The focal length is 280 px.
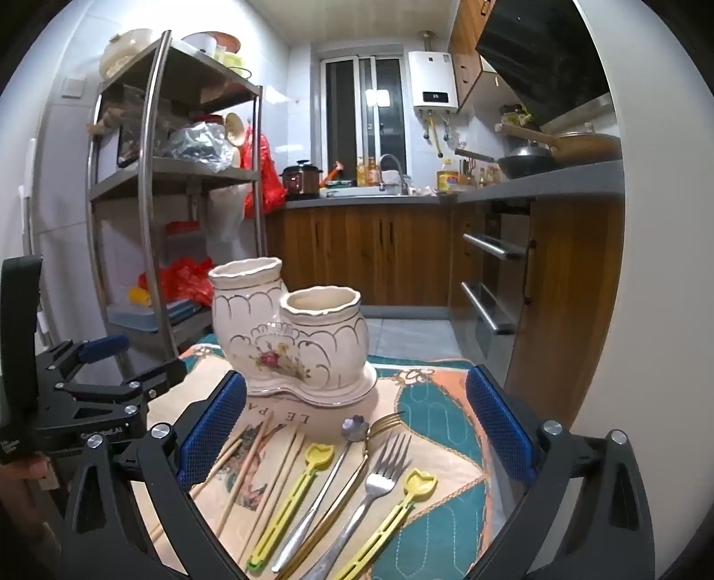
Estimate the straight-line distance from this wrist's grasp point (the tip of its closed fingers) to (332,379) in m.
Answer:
0.14

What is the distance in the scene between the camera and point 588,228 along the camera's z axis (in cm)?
30.2

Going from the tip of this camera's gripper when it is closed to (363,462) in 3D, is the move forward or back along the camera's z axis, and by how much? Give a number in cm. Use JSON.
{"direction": "forward", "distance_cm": 7.6}

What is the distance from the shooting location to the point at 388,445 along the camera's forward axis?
0.741 feet

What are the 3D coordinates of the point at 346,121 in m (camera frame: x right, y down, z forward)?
(-0.099, -1.515, 2.064)

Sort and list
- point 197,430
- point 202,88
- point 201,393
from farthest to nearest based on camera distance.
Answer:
1. point 202,88
2. point 201,393
3. point 197,430

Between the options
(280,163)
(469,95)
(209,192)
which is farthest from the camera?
(280,163)

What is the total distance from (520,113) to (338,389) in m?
1.77

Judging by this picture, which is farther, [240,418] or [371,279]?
[371,279]

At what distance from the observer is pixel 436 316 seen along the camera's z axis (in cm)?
173.7

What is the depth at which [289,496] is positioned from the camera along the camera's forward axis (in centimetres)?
16.4

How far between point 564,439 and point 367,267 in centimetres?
167.4

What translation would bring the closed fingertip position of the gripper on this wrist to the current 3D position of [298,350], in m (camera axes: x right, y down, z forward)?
(-0.056, 0.015, 0.118)

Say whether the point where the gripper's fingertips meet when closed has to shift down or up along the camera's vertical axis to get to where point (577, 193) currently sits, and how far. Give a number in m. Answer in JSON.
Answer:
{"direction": "up", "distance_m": 0.190}

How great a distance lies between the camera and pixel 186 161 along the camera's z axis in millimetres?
549

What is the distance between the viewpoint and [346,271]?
1.75 metres

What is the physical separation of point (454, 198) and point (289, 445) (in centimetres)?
137.9

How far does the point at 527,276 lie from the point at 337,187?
1910mm

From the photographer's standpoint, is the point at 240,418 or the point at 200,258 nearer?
the point at 240,418

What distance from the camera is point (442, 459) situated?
201 mm

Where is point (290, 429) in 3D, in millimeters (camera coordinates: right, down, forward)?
(-68, 136, 249)

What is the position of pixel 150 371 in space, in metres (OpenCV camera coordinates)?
(-0.129, 0.048, 0.131)

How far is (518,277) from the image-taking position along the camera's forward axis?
2.002ft

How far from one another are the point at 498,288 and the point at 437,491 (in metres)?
0.73

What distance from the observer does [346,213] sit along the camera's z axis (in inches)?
64.25

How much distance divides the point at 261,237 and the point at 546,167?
1174 millimetres

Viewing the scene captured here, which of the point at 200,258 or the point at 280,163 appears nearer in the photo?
the point at 200,258
